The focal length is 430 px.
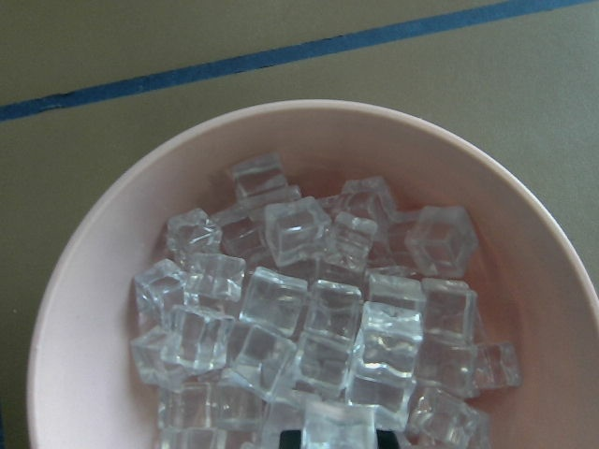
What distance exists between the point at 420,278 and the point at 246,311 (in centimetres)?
7.8

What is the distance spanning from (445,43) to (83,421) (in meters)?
0.268

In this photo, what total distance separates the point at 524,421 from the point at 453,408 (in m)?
0.029

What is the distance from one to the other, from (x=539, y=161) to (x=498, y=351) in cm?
12.1

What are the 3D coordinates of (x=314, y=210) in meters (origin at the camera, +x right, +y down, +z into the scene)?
(0.006, -0.006, 0.196)

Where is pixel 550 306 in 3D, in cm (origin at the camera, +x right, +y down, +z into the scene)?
(9.5, 3.2, 16.5)

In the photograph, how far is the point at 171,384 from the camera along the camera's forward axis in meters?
0.196

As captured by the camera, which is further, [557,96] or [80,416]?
[557,96]

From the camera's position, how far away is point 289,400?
184mm

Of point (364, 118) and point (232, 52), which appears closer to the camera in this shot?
point (364, 118)

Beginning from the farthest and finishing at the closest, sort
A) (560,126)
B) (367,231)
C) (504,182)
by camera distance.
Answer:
(560,126) → (367,231) → (504,182)

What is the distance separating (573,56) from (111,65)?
27.7cm

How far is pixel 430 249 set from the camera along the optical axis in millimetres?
191

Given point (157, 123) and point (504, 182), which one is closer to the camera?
point (504, 182)

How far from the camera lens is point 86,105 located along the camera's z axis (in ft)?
0.868

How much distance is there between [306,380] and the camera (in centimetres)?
18.3

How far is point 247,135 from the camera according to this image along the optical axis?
0.168m

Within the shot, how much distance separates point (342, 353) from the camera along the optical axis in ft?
0.600

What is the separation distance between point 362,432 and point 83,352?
0.114 m

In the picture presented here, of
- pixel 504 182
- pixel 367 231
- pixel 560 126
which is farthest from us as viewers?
pixel 560 126

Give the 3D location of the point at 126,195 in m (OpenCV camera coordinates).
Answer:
(-0.065, -0.010, 0.161)

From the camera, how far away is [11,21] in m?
0.272

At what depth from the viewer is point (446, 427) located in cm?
18.2
